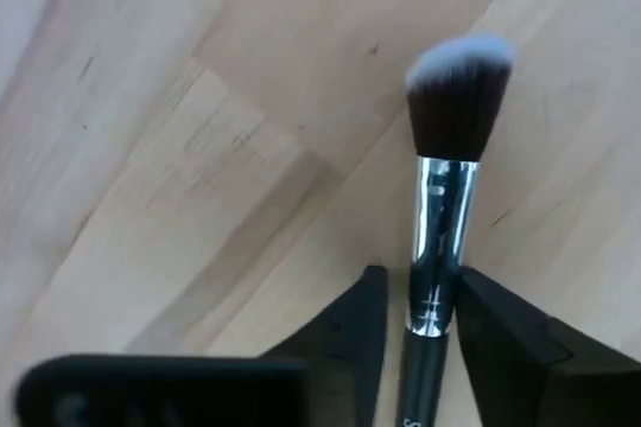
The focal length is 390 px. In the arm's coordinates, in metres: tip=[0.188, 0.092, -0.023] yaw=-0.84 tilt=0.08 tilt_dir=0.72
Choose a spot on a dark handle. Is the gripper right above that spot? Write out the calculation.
Dark handle: pixel (423, 374)
Where the gripper would land: (412, 284)
Error right in the picture ≈ 0.002 m
Error up in the picture ≈ -0.018 m
Picture right, in the arm's axes = (cos(yaw), sin(yaw)) = (cos(-0.84), sin(-0.84)) = (0.667, -0.745)
Picture up, in the arm's axes = (-sin(yaw), cos(yaw)) = (0.745, 0.667)
Move = error right × picture right + error up × picture up = 0.002 × (0.667, -0.745) + (-0.018) × (0.745, 0.667) = (-0.012, -0.013) m
Goal = tip + move = (0.188, 0.092) + (-0.012, -0.013) = (0.176, 0.079) m
Length of the move = √((-0.012)² + (-0.013)²) = 0.018 m
Lined up (within 0.02 m)? 0.018 < 0.02, so yes
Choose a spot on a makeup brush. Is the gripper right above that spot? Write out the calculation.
Makeup brush: pixel (443, 203)
Where the gripper would land: (412, 284)
Error right in the picture ≈ 0.005 m
Error up in the picture ≈ 0.028 m
Picture right, in the arm's axes = (cos(yaw), sin(yaw)) = (cos(-0.84), sin(-0.84)) = (0.667, -0.745)
Picture up, in the arm's axes = (-sin(yaw), cos(yaw)) = (0.745, 0.667)
Move = error right × picture right + error up × picture up = 0.005 × (0.667, -0.745) + 0.028 × (0.745, 0.667) = (0.024, 0.015) m
Goal = tip + move = (0.188, 0.092) + (0.024, 0.015) = (0.212, 0.107) m
Length of the move = √(0.024² + 0.015²) = 0.028 m
Lined up (within 0.02 m)? 0.028 ≥ 0.02, so no
